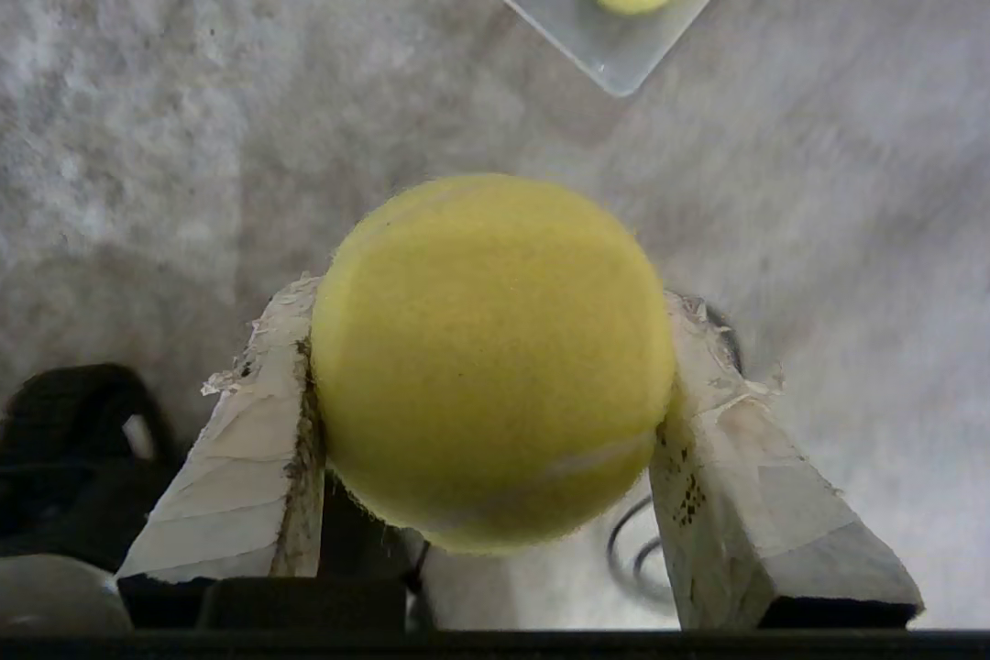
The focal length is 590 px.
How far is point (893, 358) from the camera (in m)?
0.521
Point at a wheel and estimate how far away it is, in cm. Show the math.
Pixel: (83, 415)
Opposite edges: (4, 416), (160, 412)
Size in pixels = √((160 − 4)² + (416 − 412)²) = 156 px
Real size ≈ 12.8 cm
Depth = focal length × real size / size in pixels = 590 × 12.8 / 156 = 48.4 cm
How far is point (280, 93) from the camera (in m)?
0.434
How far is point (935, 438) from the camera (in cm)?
56.3
